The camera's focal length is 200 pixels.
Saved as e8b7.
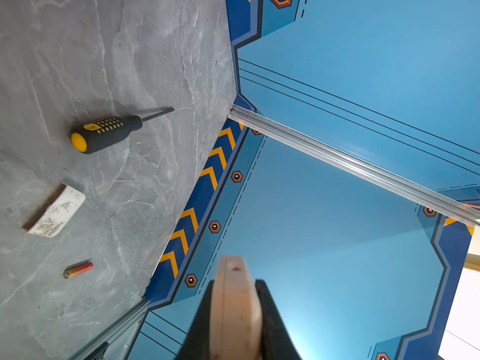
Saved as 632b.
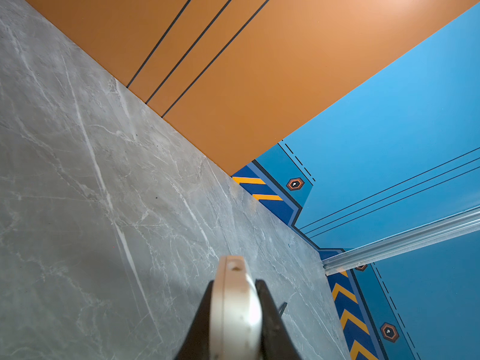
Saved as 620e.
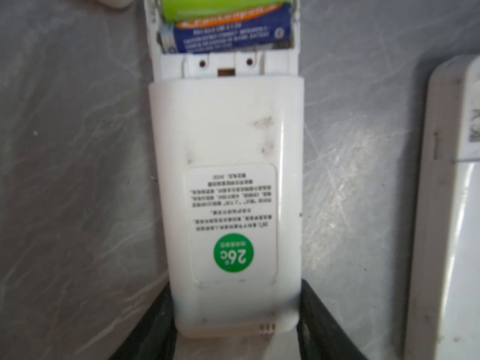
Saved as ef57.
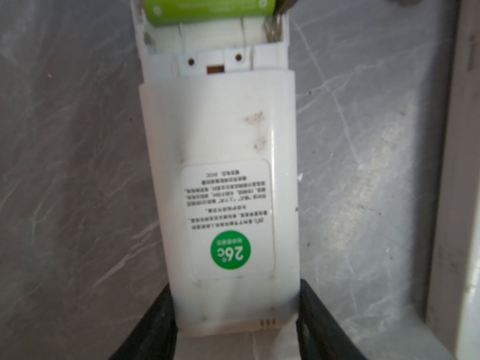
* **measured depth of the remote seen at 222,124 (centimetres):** 6.9
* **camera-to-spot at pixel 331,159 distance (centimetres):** 8.4
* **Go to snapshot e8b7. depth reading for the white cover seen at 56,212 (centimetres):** 22.2
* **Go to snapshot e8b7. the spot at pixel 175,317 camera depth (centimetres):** 72.4
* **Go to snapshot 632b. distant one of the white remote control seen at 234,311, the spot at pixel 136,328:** spot at pixel 136,328
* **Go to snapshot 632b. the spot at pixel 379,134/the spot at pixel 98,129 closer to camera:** spot at pixel 98,129
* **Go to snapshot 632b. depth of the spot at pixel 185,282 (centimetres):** 27.6
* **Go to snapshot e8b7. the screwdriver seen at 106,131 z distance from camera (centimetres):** 22.5
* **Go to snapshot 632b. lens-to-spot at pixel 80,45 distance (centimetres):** 31.2
